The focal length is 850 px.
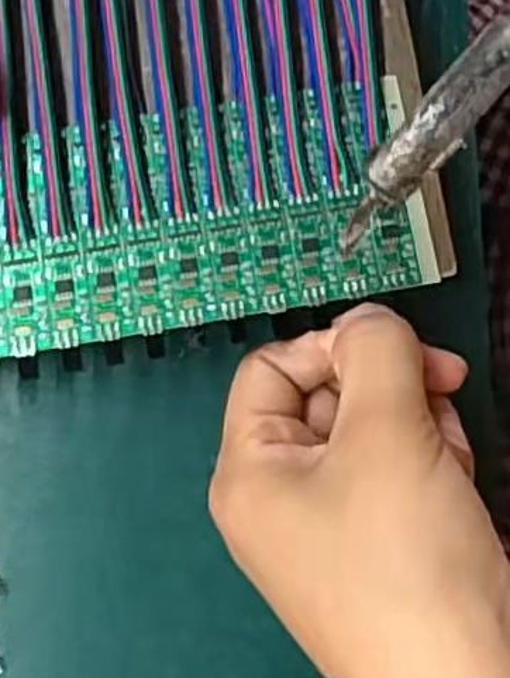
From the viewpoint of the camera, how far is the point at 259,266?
0.250 m

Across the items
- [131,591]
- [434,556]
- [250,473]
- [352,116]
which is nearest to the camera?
[434,556]

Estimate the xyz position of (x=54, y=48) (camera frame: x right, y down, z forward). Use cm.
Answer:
(-6.3, -9.1, 25.6)

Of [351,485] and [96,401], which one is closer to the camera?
[351,485]

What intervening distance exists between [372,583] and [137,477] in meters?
0.106

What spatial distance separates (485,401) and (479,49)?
0.230 meters

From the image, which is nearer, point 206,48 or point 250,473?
point 250,473

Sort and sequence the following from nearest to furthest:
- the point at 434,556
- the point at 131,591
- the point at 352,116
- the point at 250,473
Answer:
the point at 434,556, the point at 250,473, the point at 352,116, the point at 131,591

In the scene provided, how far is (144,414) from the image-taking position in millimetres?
279

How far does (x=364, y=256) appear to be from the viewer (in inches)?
9.82

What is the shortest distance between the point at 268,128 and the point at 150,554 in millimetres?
136

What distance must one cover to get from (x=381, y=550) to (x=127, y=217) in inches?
4.65

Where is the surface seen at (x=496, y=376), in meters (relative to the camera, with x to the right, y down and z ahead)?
(0.111, 0.015, 0.394)

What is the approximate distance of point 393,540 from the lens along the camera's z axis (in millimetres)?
195

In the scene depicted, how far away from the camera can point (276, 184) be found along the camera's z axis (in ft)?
0.822

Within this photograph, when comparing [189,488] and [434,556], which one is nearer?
[434,556]

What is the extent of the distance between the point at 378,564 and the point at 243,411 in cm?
6.2

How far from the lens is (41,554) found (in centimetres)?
27.9

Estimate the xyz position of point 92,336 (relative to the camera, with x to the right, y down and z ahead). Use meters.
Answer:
(-0.046, -0.002, 0.249)

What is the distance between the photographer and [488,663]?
18.7 centimetres

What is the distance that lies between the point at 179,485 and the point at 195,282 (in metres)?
0.068

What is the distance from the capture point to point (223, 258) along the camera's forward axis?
0.820 feet

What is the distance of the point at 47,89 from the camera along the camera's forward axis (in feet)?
0.832
